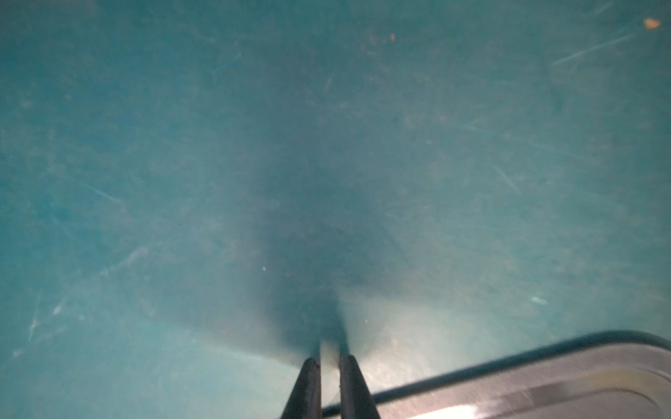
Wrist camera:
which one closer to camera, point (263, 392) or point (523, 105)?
Point (523, 105) is closer to the camera.
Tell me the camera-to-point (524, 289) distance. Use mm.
The camera is 90 millimetres from point (524, 289).
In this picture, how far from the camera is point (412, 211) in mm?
Its depth is about 88 millimetres.
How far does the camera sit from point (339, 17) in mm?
Depth: 81 millimetres.
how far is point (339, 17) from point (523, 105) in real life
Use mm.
Approximately 70 millimetres.
